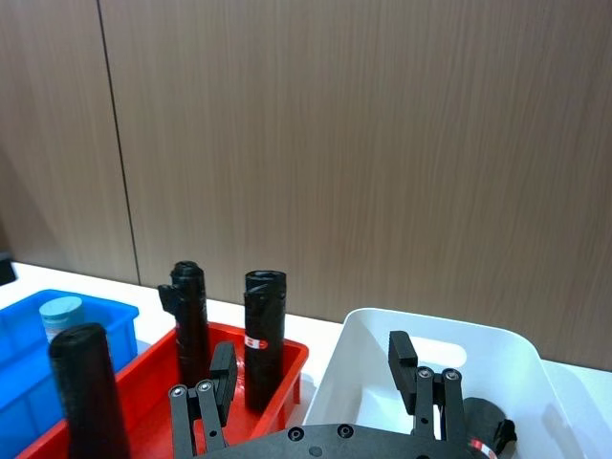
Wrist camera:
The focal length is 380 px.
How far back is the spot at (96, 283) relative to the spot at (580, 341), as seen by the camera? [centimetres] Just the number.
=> 22.3
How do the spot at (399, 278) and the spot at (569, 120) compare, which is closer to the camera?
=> spot at (569, 120)
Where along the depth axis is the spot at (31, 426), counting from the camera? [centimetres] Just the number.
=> 38.5
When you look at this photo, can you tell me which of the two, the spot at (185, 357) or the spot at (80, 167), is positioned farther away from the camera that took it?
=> spot at (80, 167)
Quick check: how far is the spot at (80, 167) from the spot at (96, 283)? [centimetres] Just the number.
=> 22.6
